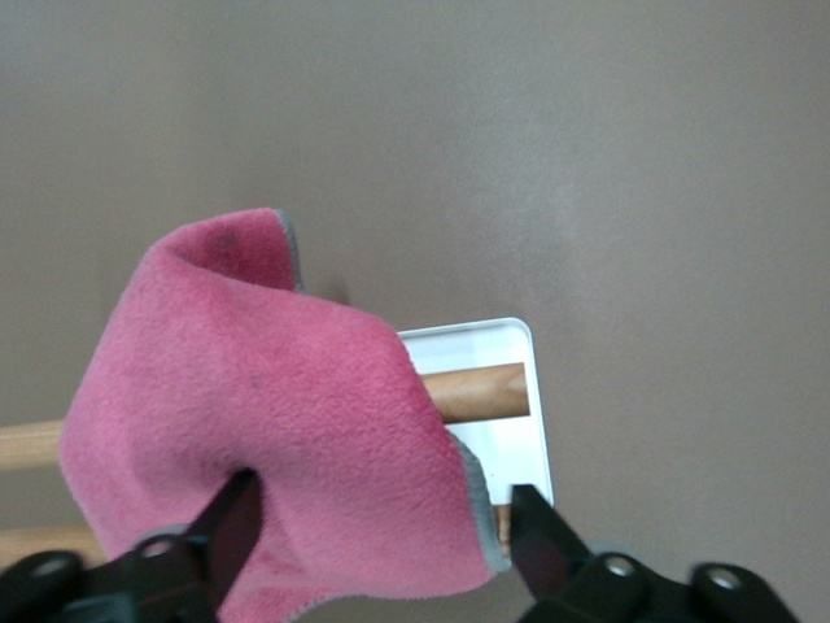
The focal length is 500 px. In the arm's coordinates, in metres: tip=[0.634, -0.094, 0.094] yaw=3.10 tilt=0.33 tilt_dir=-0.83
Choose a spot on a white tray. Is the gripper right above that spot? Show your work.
White tray: at (509, 447)
Where the gripper would land: (387, 507)
Gap right in the picture ≈ 0.033 m
Gap up in the picture ≈ 0.009 m
Picture right, in the arm's axes = (cos(yaw), sin(yaw)) = (cos(3.10), sin(3.10)) = (-0.999, 0.042)
Picture up, in the arm's axes = (-sin(yaw), cos(yaw)) = (-0.042, -0.999)
Move = gap right × picture right + gap up × picture up = 0.033 × (-0.999, 0.042) + 0.009 × (-0.042, -0.999) = (-0.033, -0.008) m
Goal = tip + move = (0.634, -0.094) + (-0.033, -0.008) = (0.601, -0.102) m
Length of the move = √((-0.033)² + (-0.008)²) = 0.034 m
Lined up (within 0.02 m)? 0.034 ≥ 0.02, so no
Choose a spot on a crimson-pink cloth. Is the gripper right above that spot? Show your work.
Crimson-pink cloth: at (223, 370)
Where the gripper would land: (387, 507)
Gap right in the picture ≈ -0.032 m
Gap up in the picture ≈ 0.045 m
Picture right, in the arm's axes = (cos(yaw), sin(yaw)) = (cos(3.10), sin(3.10)) = (-0.999, 0.042)
Picture up, in the arm's axes = (-sin(yaw), cos(yaw)) = (-0.042, -0.999)
Move = gap right × picture right + gap up × picture up = -0.032 × (-0.999, 0.042) + 0.045 × (-0.042, -0.999) = (0.030, -0.046) m
Goal = tip + move = (0.634, -0.094) + (0.030, -0.046) = (0.664, -0.140) m
Length of the move = √(0.030² + (-0.046)²) = 0.055 m
Lined up (within 0.02 m)? 0.055 ≥ 0.02, so no
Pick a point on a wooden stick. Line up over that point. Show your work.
Wooden stick: at (476, 395)
Where the gripper would land: (387, 507)
Gap right in the picture ≈ 0.034 m
Gap up in the picture ≈ 0.036 m
Picture right, in the arm's axes = (cos(yaw), sin(yaw)) = (cos(3.10), sin(3.10)) = (-0.999, 0.042)
Picture up, in the arm's axes = (-sin(yaw), cos(yaw)) = (-0.042, -0.999)
Move = gap right × picture right + gap up × picture up = 0.034 × (-0.999, 0.042) + 0.036 × (-0.042, -0.999) = (-0.035, -0.035) m
Goal = tip + move = (0.634, -0.094) + (-0.035, -0.035) = (0.599, -0.129) m
Length of the move = √((-0.035)² + (-0.035)²) = 0.049 m
Lined up already (within 0.02 m)? 0.049 ≥ 0.02, so no
